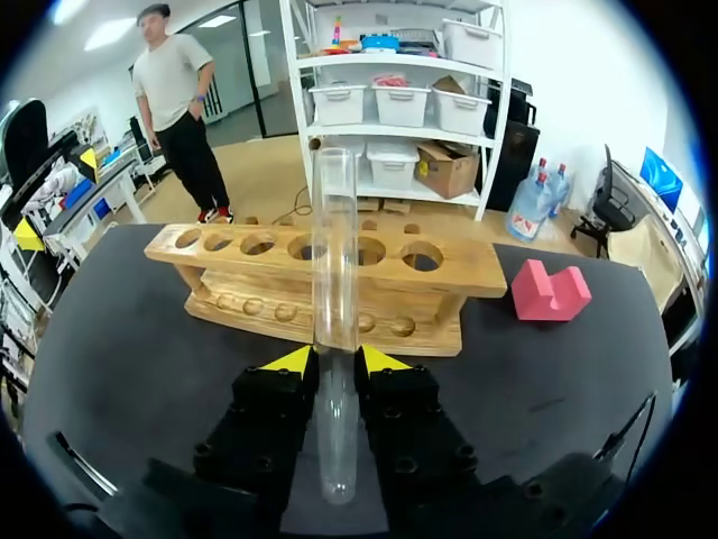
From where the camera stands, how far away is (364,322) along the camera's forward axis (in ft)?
0.553

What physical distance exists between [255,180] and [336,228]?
2240mm

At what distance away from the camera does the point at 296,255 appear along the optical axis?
12.8 centimetres

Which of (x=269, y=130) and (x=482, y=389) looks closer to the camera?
(x=482, y=389)

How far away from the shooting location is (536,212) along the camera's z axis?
1076mm

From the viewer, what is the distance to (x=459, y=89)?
0.995 metres

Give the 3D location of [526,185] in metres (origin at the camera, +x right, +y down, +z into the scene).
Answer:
(1.144, -0.475, 1.101)

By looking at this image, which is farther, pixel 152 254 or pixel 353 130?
pixel 353 130

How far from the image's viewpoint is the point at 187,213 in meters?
1.822

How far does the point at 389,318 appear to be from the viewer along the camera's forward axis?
0.551 ft

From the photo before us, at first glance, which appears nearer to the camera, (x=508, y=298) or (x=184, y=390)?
(x=184, y=390)

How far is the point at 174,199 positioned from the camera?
6.850 feet

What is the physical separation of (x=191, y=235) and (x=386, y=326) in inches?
6.23

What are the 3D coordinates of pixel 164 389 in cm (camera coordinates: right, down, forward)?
(-15.7, 11.2, 14.0)

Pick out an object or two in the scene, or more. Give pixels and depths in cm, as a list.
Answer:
- test tube [334,258]: 10.7 cm

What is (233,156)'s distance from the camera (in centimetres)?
260.0

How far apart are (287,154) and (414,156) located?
5.387ft

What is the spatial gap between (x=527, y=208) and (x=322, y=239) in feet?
5.141
